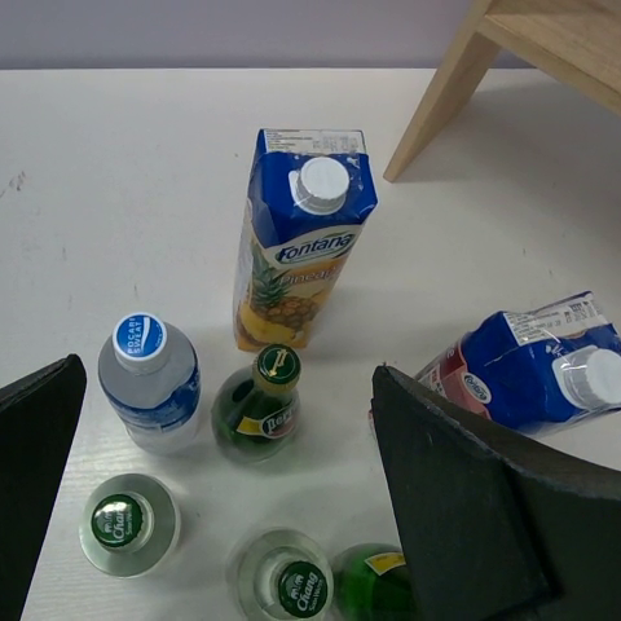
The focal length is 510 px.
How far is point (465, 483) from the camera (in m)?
0.086
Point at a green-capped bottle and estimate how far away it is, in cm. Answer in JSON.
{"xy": [255, 410], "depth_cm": 33.6}
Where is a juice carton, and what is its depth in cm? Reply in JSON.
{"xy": [309, 203], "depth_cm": 29.3}
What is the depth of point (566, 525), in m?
0.059
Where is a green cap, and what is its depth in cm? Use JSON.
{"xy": [302, 585], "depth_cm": 26.4}
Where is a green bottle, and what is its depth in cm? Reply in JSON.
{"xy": [373, 589], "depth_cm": 32.1}
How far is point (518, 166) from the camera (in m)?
0.632
